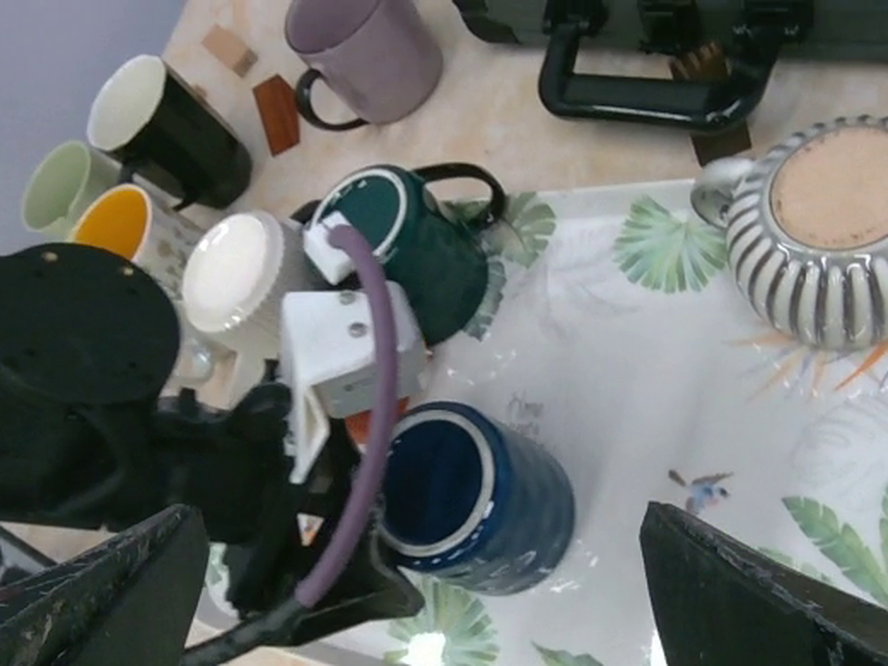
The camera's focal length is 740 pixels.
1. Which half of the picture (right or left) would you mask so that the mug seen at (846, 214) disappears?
right
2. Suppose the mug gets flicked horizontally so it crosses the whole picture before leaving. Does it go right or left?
left
